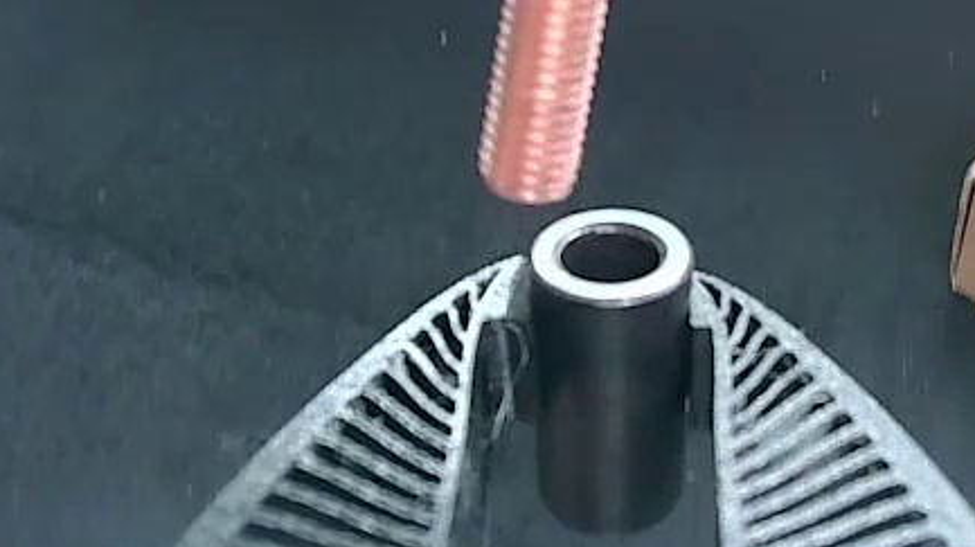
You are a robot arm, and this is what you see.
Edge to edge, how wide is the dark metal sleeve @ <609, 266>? About 1.9 centimeters
